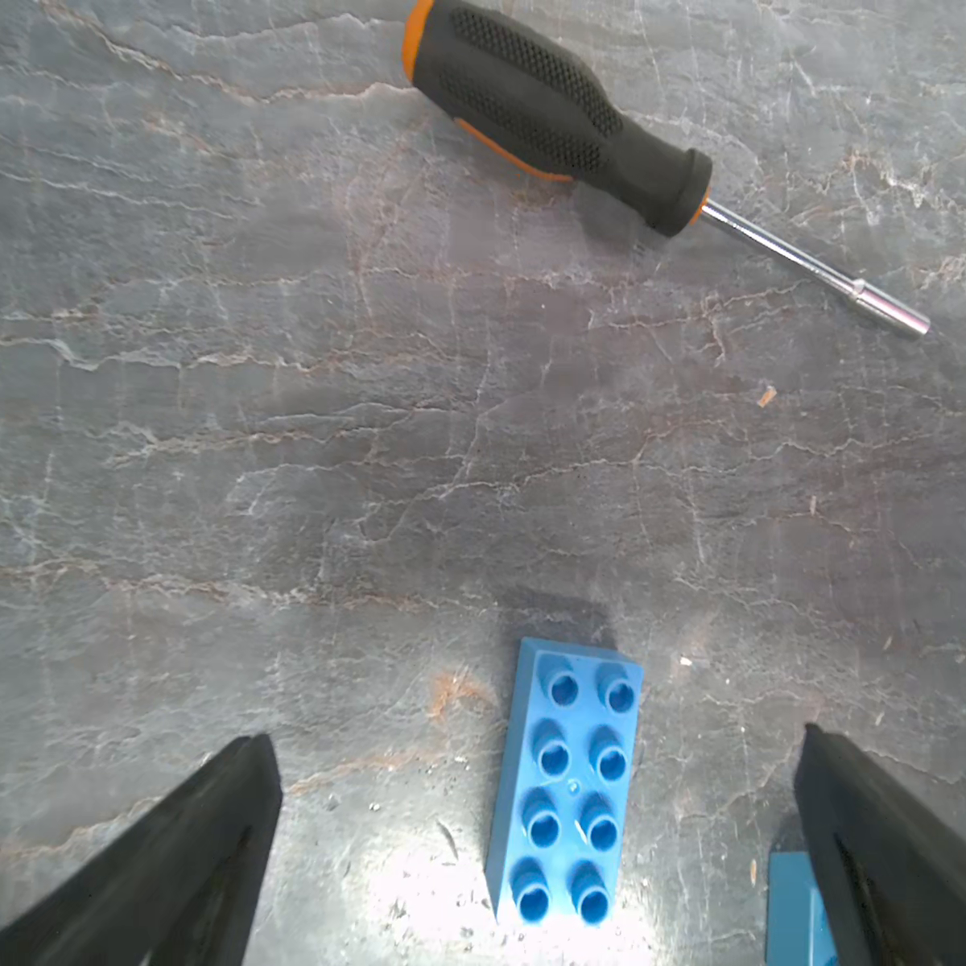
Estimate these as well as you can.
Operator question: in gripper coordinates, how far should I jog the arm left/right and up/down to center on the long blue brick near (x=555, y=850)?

7mm right, then 56mm down

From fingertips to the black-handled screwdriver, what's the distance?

155mm

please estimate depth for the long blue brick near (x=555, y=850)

138mm

